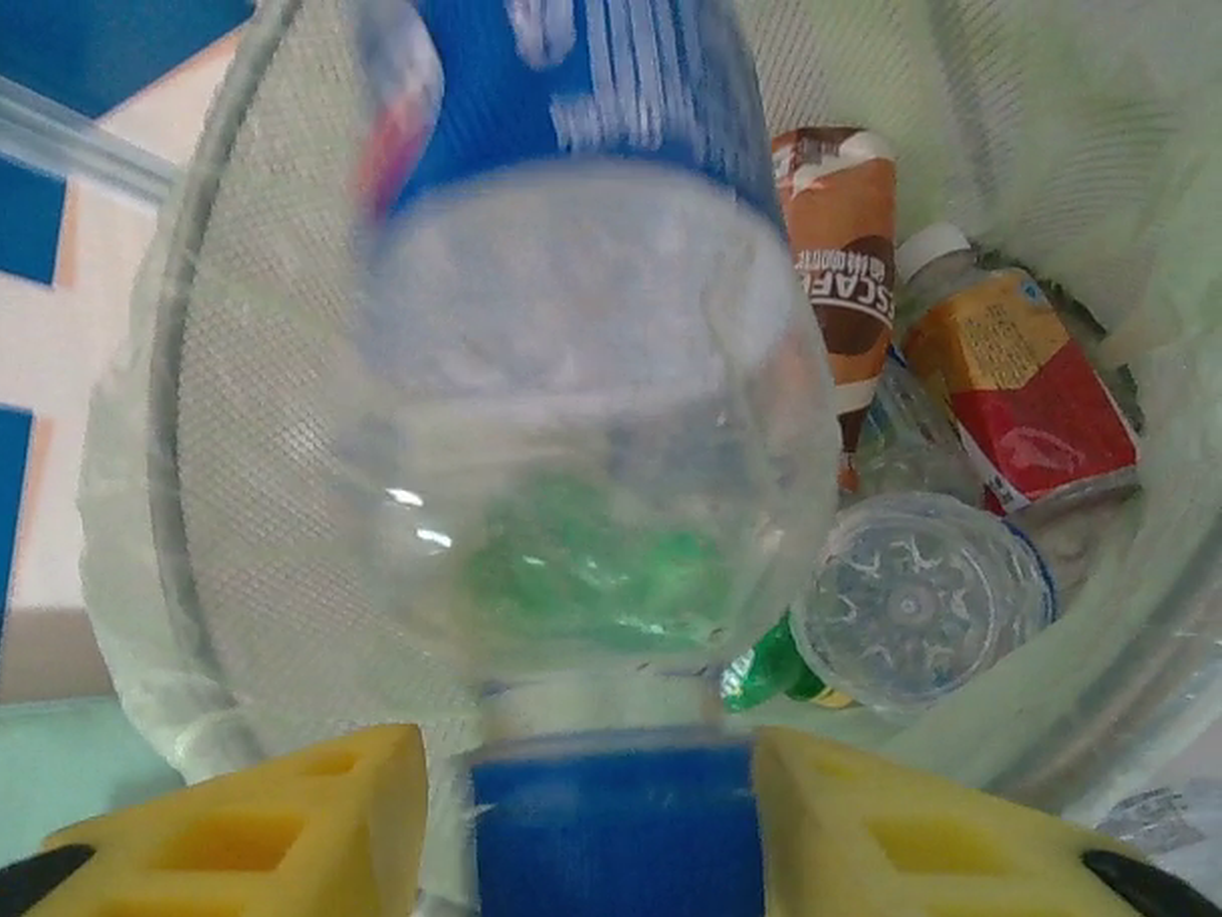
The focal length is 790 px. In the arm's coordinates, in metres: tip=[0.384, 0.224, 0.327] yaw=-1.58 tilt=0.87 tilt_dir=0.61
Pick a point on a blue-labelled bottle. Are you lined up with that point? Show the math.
Blue-labelled bottle: pixel (579, 463)
Going straight down, the gripper lands at: (586, 765)
Error right in the picture ≈ 0.007 m
Error up in the picture ≈ 0.034 m
Picture right, in the arm's axes = (cos(yaw), sin(yaw)) = (cos(-1.58), sin(-1.58)) = (-0.009, -1.000)
Picture up, in the arm's axes = (-sin(yaw), cos(yaw)) = (1.000, -0.009)
Move = error right × picture right + error up × picture up = 0.007 × (-0.009, -1.000) + 0.034 × (1.000, -0.009) = (0.034, -0.007) m
Target = tip + move = (0.384, 0.224) + (0.034, -0.007) = (0.418, 0.217) m
Distance to move = √(0.034² + (-0.007)²) = 0.035 m
Lined up (within 0.02 m)? 0.035 ≥ 0.02, so no
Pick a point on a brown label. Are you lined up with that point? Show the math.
Brown label: pixel (833, 242)
Going straight down, the gripper lands at: (586, 765)
Error right in the picture ≈ -0.016 m (measured in the arm's xy plane; from this camera angle, the point appears right of the landing spot)
Error up in the picture ≈ 0.154 m
Picture right, in the arm's axes = (cos(yaw), sin(yaw)) = (cos(-1.58), sin(-1.58)) = (-0.009, -1.000)
Picture up, in the arm's axes = (-sin(yaw), cos(yaw)) = (1.000, -0.009)
Move = error right × picture right + error up × picture up = -0.016 × (-0.009, -1.000) + 0.154 × (1.000, -0.009) = (0.154, 0.015) m
Target = tip + move = (0.384, 0.224) + (0.154, 0.015) = (0.538, 0.239) m
Distance to move = √(0.154² + 0.015²) = 0.155 m
Lined up (within 0.02 m)? 0.155 ≥ 0.02, so no
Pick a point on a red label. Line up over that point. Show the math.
Red label: pixel (1020, 379)
Going straight down, the gripper lands at: (586, 765)
Error right in the picture ≈ 0.031 m
Error up in the picture ≈ 0.113 m
Picture right, in the arm's axes = (cos(yaw), sin(yaw)) = (cos(-1.58), sin(-1.58)) = (-0.009, -1.000)
Picture up, in the arm's axes = (-sin(yaw), cos(yaw)) = (1.000, -0.009)
Move = error right × picture right + error up × picture up = 0.031 × (-0.009, -1.000) + 0.113 × (1.000, -0.009) = (0.113, -0.032) m
Target = tip + move = (0.384, 0.224) + (0.113, -0.032) = (0.497, 0.192) m
Distance to move = √(0.113² + (-0.032)²) = 0.117 m
Already lined up (within 0.02 m)? 0.117 ≥ 0.02, so no
